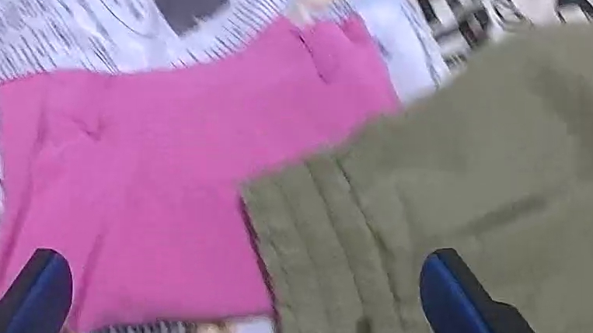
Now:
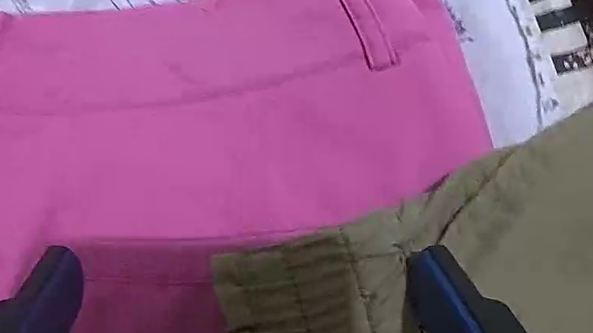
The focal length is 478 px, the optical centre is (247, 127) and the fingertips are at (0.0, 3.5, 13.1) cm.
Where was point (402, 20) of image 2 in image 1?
[342, 52]
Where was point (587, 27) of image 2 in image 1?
[466, 36]
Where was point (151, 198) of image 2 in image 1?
[205, 169]
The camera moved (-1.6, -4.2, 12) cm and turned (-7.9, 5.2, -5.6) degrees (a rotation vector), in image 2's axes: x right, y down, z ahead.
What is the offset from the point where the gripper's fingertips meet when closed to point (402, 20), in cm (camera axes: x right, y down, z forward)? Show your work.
In image 1: (342, 52)
Lens distortion: small
Corrected for the turn = (342, 52) rotated by (7.9, -5.2, 5.6) degrees = (310, -8)
Shift in x = 310 - 402 = -92 px
Pixels from centre = 310 - 247 = 63 px
Depth = (focal length * move right - pixels from centre * move ahead) / shift = (478 * (-1.6) - 63 * 12) / (-92) = (-764.8 - 756) / (-92) = -1520.8 / (-92) = 16.5 cm
Right of the camera ≈ 5.6 cm
Down from the camera ≈ -3.9 cm
From the fingertips = (right, down, depth) - fingertips = (5.6, -3.9, 16.5) - (0.0, 3.5, 13.1) = (5.6, -7.4, 3.4) cm
If I closed now, would that point be between the fingertips? no
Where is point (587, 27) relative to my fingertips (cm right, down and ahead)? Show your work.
In image 1: (466, 36)
Lens distortion: too large to triangulate
Estimated depth ≈ 14.8 cm
Right of the camera ≈ 13.2 cm
Down from the camera ≈ -3.9 cm
From the fingertips = (right, down, depth) - fingertips = (13.2, -3.9, 14.8) - (0.0, 3.5, 13.1) = (13.2, -7.4, 1.7) cm
If I closed now, would that point be between the fingertips? no
